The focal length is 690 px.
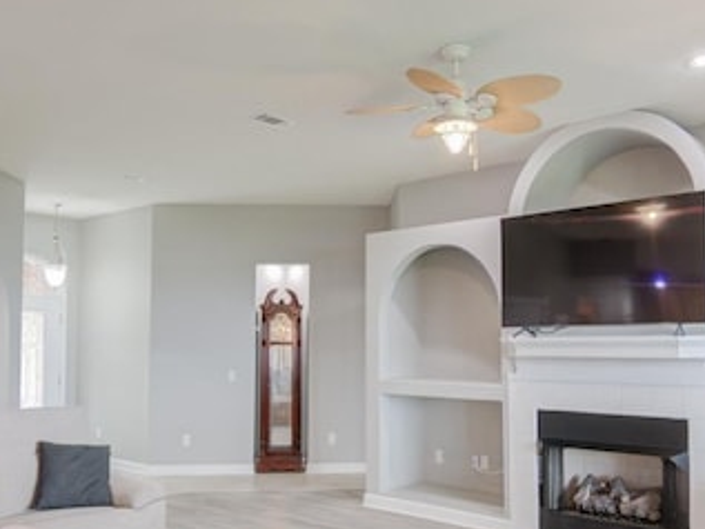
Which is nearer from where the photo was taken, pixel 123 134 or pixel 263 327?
pixel 123 134

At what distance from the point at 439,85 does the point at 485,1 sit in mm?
420

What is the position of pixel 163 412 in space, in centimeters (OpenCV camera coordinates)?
(-207, 165, 760)

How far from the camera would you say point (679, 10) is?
3.18 m

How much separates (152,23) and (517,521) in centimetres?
396

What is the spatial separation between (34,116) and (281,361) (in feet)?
12.2

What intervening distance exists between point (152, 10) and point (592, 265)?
3.10 m

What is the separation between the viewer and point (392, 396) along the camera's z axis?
6.08 meters

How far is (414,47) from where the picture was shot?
11.8 ft

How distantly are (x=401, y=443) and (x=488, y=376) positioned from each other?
1.01m

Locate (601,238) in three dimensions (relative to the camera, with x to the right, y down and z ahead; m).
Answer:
(1.70, -0.16, 4.59)

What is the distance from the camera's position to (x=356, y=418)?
7536 millimetres

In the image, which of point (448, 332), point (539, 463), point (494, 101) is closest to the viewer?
point (494, 101)

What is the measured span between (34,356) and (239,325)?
2877 mm

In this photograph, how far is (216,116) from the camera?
4.83 metres

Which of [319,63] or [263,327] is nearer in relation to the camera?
[319,63]

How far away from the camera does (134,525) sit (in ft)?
12.7

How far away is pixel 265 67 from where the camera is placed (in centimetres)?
395

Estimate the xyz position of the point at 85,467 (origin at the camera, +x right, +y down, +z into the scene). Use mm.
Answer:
(-1563, 1210, 4050)

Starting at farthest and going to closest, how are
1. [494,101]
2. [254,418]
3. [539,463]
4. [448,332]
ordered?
[254,418], [448,332], [539,463], [494,101]

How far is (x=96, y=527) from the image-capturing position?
3702 millimetres

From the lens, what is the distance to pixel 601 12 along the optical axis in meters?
3.22
